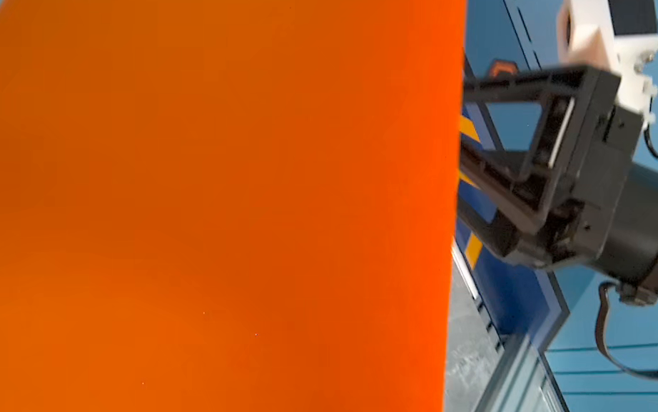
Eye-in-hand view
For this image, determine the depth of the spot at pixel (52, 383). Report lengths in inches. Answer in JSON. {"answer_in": 5.7}
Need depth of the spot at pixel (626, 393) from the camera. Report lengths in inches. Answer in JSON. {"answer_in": 22.4}
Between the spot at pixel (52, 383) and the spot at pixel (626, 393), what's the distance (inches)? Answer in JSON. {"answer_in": 26.0}
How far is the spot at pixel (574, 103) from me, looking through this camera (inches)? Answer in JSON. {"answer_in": 6.9}
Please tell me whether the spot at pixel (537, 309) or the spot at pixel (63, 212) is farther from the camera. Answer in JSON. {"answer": "spot at pixel (537, 309)"}
